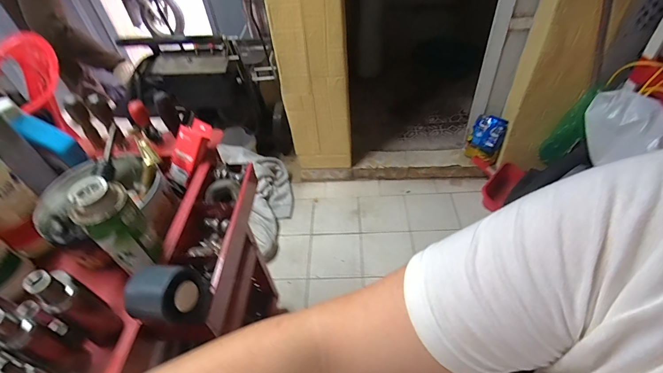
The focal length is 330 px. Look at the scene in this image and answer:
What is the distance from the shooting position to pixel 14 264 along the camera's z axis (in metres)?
0.530

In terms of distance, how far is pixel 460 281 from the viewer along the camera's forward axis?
0.792 ft

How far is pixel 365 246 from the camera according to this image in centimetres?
131.2

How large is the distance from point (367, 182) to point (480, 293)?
136.0cm

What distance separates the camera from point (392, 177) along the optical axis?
1603mm

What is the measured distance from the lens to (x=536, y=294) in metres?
0.208

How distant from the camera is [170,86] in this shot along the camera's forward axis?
134.3 cm

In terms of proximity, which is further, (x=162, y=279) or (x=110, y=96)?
(x=110, y=96)

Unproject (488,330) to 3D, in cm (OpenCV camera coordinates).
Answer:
(10.7, 9.8, 22.8)

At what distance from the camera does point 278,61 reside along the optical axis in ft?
4.002

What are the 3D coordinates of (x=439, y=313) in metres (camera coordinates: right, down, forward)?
(0.080, 0.094, 0.248)

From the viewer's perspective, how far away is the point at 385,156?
160.6cm

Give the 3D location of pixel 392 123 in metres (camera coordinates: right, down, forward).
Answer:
(0.344, -0.352, 1.879)

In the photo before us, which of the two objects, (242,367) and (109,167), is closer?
(242,367)

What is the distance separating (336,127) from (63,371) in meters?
1.146

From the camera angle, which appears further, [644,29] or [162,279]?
[644,29]

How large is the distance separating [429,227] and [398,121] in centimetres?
73.6

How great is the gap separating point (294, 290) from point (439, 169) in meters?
0.855

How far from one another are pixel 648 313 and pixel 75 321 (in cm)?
55.6

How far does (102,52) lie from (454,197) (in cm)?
221.0

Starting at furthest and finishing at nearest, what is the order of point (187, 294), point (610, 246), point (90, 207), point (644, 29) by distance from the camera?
point (644, 29), point (90, 207), point (187, 294), point (610, 246)

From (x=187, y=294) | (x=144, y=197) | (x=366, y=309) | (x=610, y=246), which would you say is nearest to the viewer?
(x=610, y=246)

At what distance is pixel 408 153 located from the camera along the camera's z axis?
162.3 centimetres
